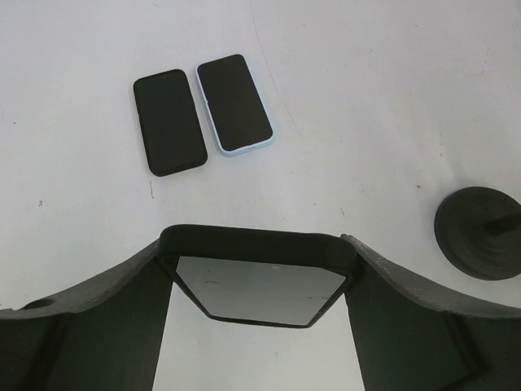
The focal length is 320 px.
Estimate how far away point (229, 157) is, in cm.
41.4
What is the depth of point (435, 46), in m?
0.472
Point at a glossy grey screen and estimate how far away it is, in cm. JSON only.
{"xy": [260, 292], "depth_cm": 14.4}
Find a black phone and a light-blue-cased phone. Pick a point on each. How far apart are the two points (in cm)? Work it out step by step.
Black phone: at (168, 122), depth ≈ 41.7 cm
Light-blue-cased phone: at (234, 105), depth ≈ 42.5 cm
Difference across the image ≈ 9.0 cm
Depth difference = 42.5 - 41.7 = 0.8 cm
Straight-line distance = √(difference across the image² + depth difference²) = √(9.0² + 0.8²) = 9.0 cm
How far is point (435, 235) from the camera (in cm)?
38.2
